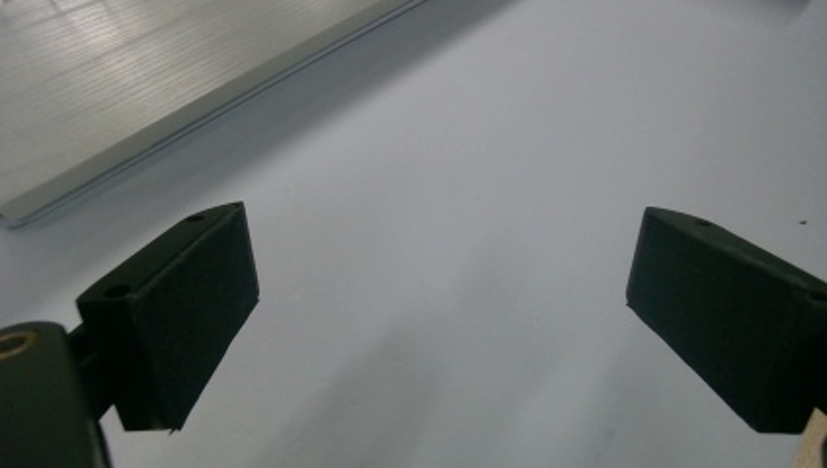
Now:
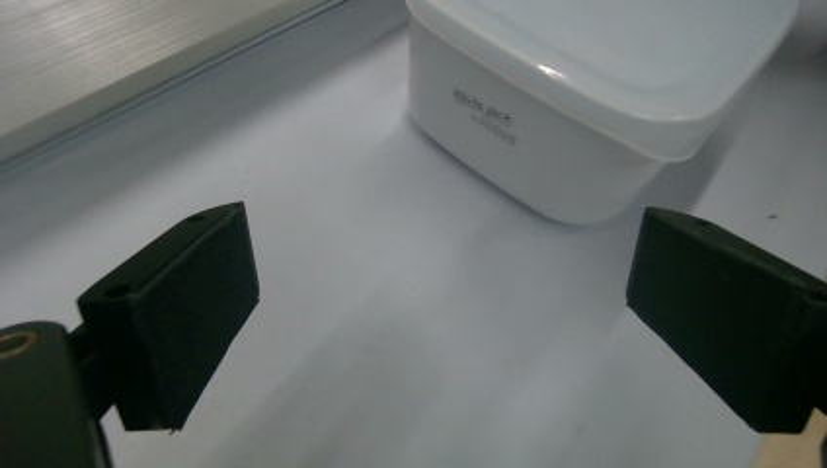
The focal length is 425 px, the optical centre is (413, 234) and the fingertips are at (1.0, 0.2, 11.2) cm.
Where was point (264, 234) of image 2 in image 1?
[302, 249]
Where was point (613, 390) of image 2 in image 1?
[634, 395]
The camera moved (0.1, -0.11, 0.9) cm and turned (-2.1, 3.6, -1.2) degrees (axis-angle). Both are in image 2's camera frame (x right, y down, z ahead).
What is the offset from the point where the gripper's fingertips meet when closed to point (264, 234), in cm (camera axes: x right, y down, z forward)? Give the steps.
Same point in image 1: (302, 249)
Lens distortion: small
Without the rotation = (302, 249) rotated by (2.1, -3.6, 1.2) degrees = (273, 231)
Parallax in x = 273 - 264 = 9 px, too small to triangulate
Estimated depth: about 15.8 cm
Right of the camera = (x - centre x) * depth / focal length = (264 - 413) * 15.8 / 425 = -5.5 cm
Down from the camera = (y - centre y) * depth / focal length = (234 - 234) * 15.8 / 425 = 0.0 cm
From the fingertips = (right, down, depth) - fingertips = (-5.5, 0.0, 15.8) - (1.0, 0.2, 11.2) = (-6.5, -0.2, 4.6) cm
Would closing now pinch that exact spot? no
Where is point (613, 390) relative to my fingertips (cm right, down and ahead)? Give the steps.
Same point in image 1: (634, 395)
Lens distortion: small, but there's too little parallax to triangulate reliably
Estimated depth: about 13.7 cm
Right of the camera = (x - centre x) * depth / focal length = (613 - 413) * 13.7 / 425 = 6.4 cm
Down from the camera = (y - centre y) * depth / focal length = (390 - 234) * 13.7 / 425 = 5.0 cm
From the fingertips = (right, down, depth) - fingertips = (6.4, 5.0, 13.7) - (1.0, 0.2, 11.2) = (5.4, 4.8, 2.5) cm
Would closing now pinch that exact spot? no
